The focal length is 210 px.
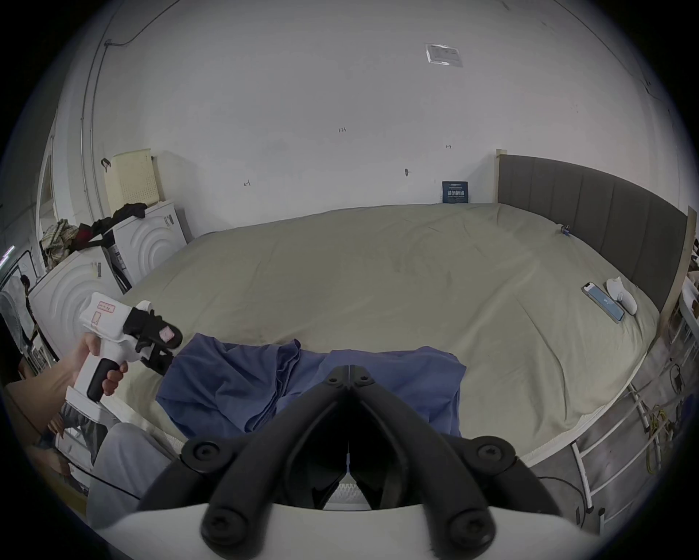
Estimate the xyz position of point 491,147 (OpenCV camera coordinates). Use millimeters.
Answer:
(882, -823, 911)

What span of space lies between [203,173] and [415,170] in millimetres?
1385

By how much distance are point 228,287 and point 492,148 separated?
153.1 centimetres

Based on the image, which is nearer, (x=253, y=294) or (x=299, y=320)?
(x=299, y=320)

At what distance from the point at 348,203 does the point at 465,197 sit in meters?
0.735

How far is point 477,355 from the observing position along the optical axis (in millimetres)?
248

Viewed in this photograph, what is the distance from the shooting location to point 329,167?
1.071 m

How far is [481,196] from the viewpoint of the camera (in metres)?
1.085

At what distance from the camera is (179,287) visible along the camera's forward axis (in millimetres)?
552

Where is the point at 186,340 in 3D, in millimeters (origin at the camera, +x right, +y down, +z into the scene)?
(-346, 127, 338)

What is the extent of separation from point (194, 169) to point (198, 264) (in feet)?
3.003

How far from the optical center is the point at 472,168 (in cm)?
100.3

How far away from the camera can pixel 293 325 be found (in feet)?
1.169

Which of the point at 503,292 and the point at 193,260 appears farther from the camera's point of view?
the point at 193,260

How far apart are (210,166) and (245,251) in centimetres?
90.3

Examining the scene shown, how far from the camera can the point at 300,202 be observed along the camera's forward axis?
1186mm

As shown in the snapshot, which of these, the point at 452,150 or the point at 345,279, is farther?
the point at 452,150

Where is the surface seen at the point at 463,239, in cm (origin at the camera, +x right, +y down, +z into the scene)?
(35.1, -12.5, 56.7)

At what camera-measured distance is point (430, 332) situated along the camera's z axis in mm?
302

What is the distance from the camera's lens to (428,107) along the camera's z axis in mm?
845

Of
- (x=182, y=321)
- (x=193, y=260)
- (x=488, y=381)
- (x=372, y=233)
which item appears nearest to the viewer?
(x=488, y=381)

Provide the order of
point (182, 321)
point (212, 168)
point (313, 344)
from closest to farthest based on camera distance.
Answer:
point (313, 344) → point (182, 321) → point (212, 168)

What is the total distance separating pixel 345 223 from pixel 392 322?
593 mm
